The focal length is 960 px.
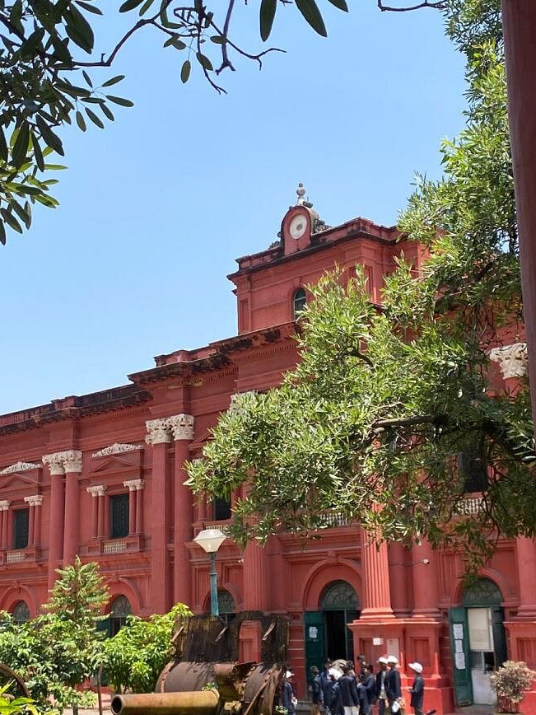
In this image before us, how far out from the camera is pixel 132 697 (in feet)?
24.2

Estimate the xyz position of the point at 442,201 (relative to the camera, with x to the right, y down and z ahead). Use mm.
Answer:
(1914, -1706, 10705)

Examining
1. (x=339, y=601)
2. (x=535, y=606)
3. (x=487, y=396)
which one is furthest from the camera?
(x=339, y=601)

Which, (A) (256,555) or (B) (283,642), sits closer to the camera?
(B) (283,642)

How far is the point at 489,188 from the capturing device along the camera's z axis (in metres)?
9.82

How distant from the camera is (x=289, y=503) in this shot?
10.0 meters

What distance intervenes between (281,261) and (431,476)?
55.9ft

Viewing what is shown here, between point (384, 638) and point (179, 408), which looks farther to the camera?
point (179, 408)

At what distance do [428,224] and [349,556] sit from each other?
14.2 m

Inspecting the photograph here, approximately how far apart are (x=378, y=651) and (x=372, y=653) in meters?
0.21

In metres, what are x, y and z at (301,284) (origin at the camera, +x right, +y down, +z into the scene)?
(0.90, -1.94, 25.90)

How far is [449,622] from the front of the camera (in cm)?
2173

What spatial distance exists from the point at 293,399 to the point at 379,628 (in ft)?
41.7

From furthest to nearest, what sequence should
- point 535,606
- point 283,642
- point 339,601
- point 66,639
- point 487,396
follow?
point 339,601 → point 535,606 → point 66,639 → point 487,396 → point 283,642

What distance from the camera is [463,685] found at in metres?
21.1

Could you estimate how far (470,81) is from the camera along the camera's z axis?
10.8 meters

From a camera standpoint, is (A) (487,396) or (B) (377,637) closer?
(A) (487,396)

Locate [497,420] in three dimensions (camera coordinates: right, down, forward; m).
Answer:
(2.19, 0.60, 9.19)

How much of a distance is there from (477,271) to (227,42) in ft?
21.5

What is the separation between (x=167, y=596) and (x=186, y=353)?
714 centimetres

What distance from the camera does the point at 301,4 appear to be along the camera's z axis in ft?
10.1

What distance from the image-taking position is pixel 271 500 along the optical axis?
10.1m

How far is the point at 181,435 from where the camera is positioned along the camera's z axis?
2798cm
